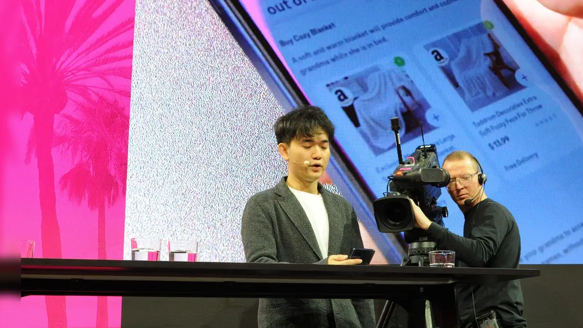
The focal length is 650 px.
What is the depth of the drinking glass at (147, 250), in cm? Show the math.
Opposite edges: (130, 249), (160, 249)
Physical size ≈ 8.6 cm
Apparent size = 160 - 130 = 30 px
Depth = focal length · physical size / apparent size = 650 · 8.6 / 30 = 186.3 cm
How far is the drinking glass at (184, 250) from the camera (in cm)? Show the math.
Opposite edges: (168, 250), (197, 250)
Physical size ≈ 8.7 cm
Apparent size = 197 - 168 = 29 px
Depth = focal length · physical size / apparent size = 650 · 8.7 / 29 = 195.0 cm
